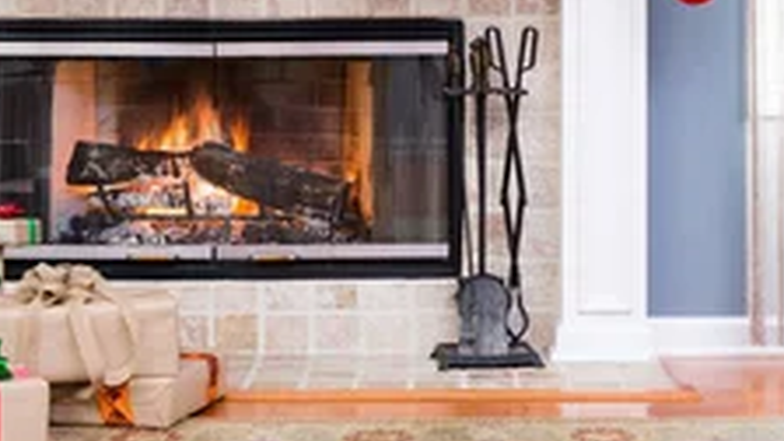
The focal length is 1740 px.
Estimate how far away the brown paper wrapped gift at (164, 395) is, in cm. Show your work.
Opposite edges: (100, 419), (221, 372)
True size ≈ 23.9 cm
Apparent size = √((221 - 100)² + (419 - 372)²) = 130 px
Distance from the camera = focal length × true size / apparent size = 1740 × 23.9 / 130 = 319.9 cm
